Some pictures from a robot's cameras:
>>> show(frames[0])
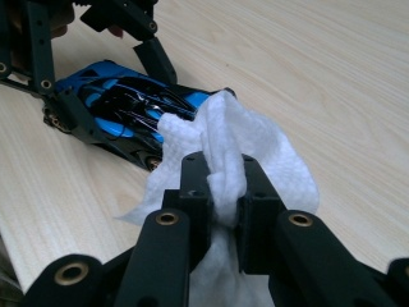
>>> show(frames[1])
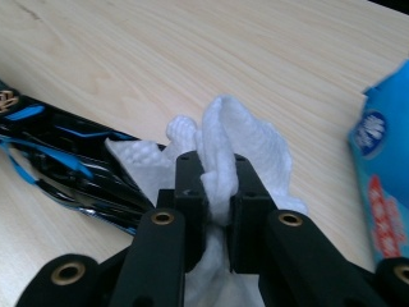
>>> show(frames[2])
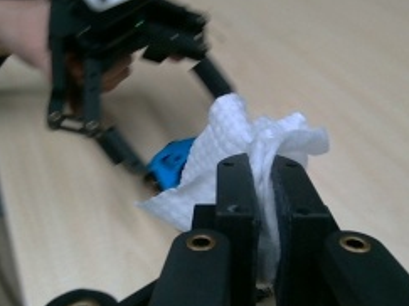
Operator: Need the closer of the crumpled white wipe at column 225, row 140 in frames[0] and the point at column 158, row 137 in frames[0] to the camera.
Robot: The crumpled white wipe at column 225, row 140 in frames[0] is the nearer one.
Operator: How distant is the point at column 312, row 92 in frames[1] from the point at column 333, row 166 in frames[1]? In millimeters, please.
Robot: About 82 millimetres.
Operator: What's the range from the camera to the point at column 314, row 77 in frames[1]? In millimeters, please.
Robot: The point at column 314, row 77 in frames[1] sits about 276 millimetres away.
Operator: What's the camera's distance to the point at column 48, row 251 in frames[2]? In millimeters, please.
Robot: Maybe 252 millimetres.
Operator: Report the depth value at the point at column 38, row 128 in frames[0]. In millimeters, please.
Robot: I'd estimate 207 millimetres.
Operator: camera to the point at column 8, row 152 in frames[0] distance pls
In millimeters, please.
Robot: 192 millimetres from the camera.
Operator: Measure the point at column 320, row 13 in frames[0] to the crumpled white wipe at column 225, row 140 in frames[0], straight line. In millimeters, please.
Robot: ~313 millimetres
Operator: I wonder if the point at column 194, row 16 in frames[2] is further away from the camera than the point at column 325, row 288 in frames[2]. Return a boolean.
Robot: True
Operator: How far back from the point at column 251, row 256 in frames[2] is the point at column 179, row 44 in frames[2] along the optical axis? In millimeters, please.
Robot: 191 millimetres.
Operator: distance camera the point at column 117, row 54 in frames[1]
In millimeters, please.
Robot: Somewhere near 270 millimetres.
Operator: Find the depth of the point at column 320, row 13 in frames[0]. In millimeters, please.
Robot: About 331 millimetres.
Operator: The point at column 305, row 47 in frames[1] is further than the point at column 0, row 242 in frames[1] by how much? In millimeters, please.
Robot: The gap is 153 millimetres.
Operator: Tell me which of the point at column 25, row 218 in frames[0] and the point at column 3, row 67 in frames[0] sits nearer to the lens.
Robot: It looks like the point at column 3, row 67 in frames[0] is nearer.
